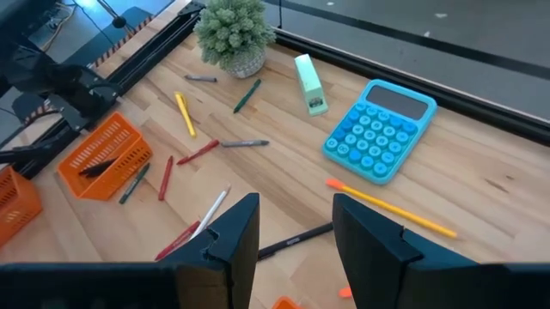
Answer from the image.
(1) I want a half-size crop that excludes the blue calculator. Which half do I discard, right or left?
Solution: right
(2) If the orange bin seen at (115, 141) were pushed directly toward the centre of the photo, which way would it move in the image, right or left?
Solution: right
